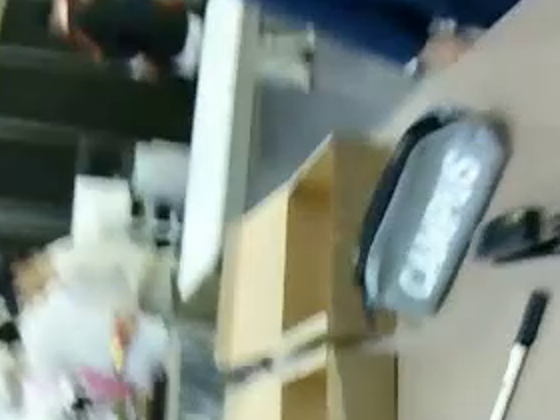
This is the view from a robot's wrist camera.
Prompt: depth from camera for the pencil case at 429,221
I need it in meters.
Response: About 0.71m.

Prompt: Work out how much farther the spot at pixel 97,133 lies from the camera than the spot at pixel 501,317 does. I need it in meters.
Response: About 6.25m.

Prompt: Is the spot at pixel 101,81 farther from the camera than the spot at pixel 87,217, or is it the other way around?
Response: The spot at pixel 101,81.

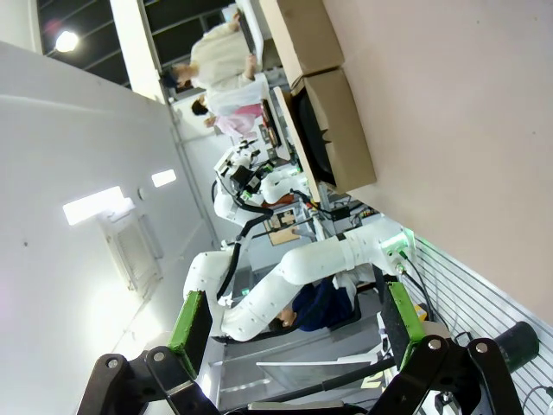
Prompt: depth from camera for the box at 332,112
I need it in meters.
Response: About 0.58m.

Prompt: Work out how much farther the spot at pixel 126,291 lies from the camera than the spot at pixel 473,357 does. I need it in meters.
Response: About 2.53m.

Prompt: Is the spot at pixel 289,43 farther from the camera than the spot at pixel 68,203, or is it the other way around?
Response: The spot at pixel 68,203.

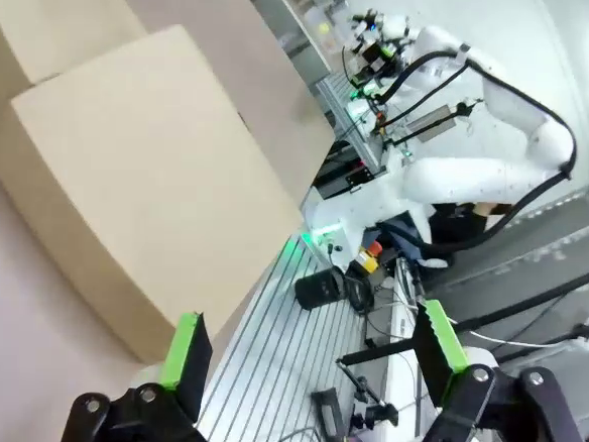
Prompt: depth from camera for the box at 141,179
I need it in meters.
Response: About 0.28m.

Prompt: Work out how much farther the spot at pixel 512,54 lies from the camera than the spot at pixel 414,291 does. I need it in meters.
Response: About 1.26m.

Prompt: Is the spot at pixel 485,263 farther from the camera than the spot at pixel 222,152, or is it the other way around?
Response: The spot at pixel 485,263.

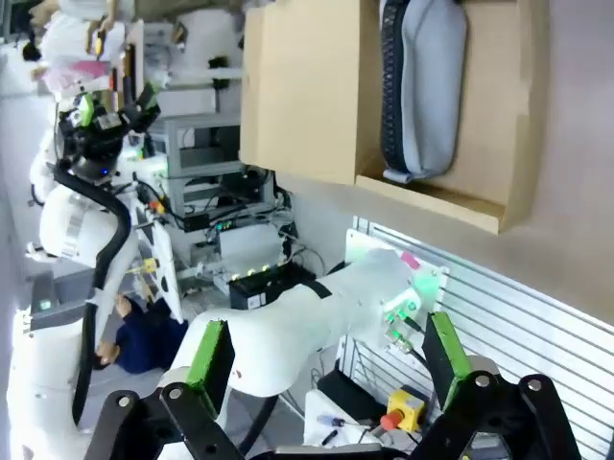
Prompt: depth from camera for the grey pencil case at 428,81
I need it in meters.
Response: About 0.31m.

Prompt: Is the spot at pixel 257,51 farther from the camera than the spot at pixel 263,185, or is it the other way around?
Response: The spot at pixel 263,185.

